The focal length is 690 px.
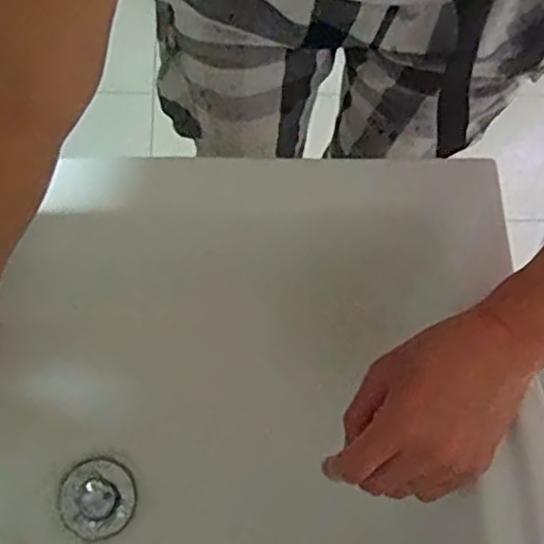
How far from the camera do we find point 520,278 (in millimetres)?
403

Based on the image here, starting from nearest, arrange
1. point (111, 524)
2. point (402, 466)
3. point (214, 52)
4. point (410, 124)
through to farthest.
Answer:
point (402, 466)
point (111, 524)
point (214, 52)
point (410, 124)

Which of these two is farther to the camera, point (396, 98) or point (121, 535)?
point (396, 98)

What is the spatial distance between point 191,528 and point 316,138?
1.772 feet

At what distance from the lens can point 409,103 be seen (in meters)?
0.727

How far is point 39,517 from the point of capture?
0.545 m

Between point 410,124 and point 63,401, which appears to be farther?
point 410,124

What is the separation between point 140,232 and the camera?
51.4 centimetres

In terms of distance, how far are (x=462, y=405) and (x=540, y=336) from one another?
58 millimetres

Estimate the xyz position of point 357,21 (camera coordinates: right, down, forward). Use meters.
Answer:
(0.068, -0.202, 0.560)

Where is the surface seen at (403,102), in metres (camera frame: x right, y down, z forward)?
(0.137, -0.178, 0.730)

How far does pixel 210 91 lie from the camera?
0.675m

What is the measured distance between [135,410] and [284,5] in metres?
0.356

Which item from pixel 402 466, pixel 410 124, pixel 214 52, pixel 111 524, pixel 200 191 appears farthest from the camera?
pixel 410 124

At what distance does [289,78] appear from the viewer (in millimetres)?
674

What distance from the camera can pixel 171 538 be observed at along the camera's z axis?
54.3cm

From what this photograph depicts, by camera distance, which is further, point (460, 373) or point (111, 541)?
point (111, 541)

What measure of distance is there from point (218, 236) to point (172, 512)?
0.752 ft

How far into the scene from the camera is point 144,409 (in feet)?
1.900

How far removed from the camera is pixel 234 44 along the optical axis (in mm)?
608

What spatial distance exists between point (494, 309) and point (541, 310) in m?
0.026

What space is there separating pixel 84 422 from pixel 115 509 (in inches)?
2.96

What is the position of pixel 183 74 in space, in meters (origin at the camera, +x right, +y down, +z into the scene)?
(-0.084, -0.188, 0.655)
